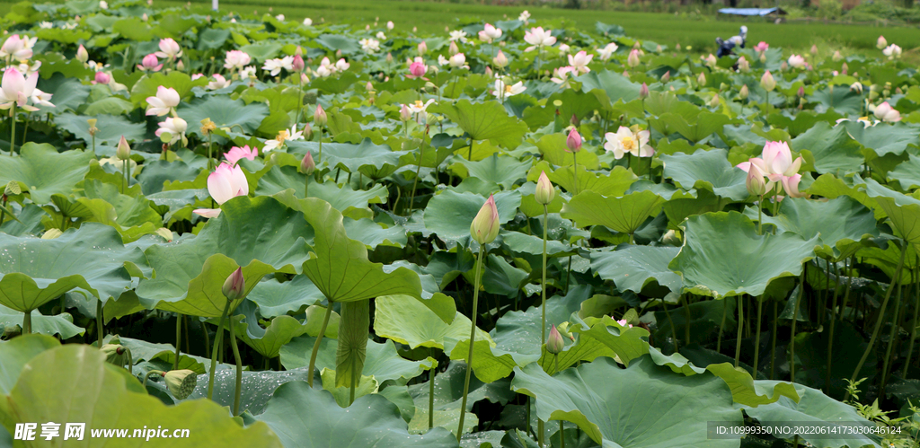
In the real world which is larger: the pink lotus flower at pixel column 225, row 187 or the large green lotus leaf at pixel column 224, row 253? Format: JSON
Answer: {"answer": "large green lotus leaf"}
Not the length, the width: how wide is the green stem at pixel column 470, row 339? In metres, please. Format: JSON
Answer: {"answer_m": 0.01}
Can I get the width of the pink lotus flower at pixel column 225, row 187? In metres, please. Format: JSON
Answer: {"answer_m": 0.13}
